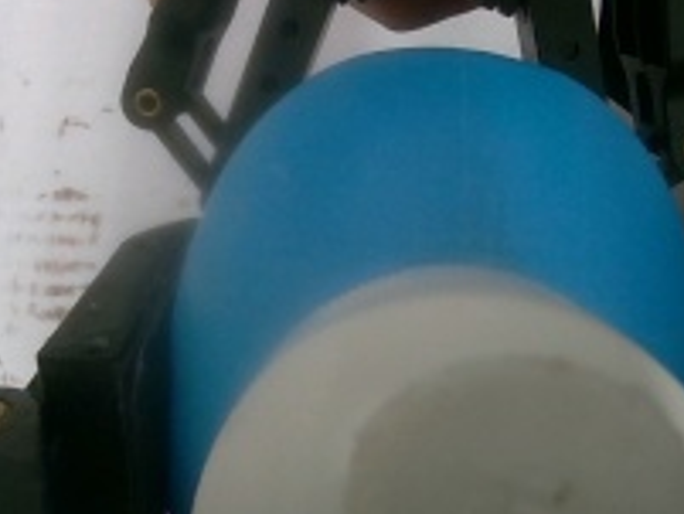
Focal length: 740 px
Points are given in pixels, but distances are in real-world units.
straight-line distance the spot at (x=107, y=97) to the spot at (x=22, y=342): 12.3 cm
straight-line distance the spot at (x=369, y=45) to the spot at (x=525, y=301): 30.5 cm
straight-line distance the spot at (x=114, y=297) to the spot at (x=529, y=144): 4.8 cm
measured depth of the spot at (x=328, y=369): 5.8 cm
